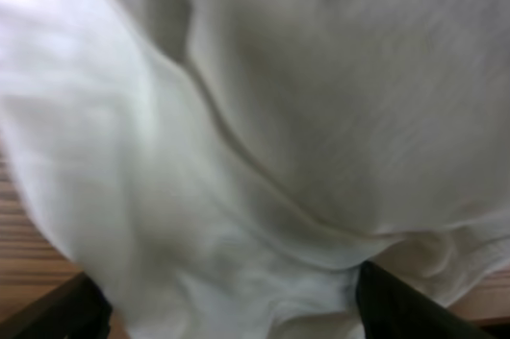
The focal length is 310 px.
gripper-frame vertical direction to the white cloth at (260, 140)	up
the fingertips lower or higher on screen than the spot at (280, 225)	lower
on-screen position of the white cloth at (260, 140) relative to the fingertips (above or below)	above
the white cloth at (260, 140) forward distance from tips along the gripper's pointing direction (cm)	3
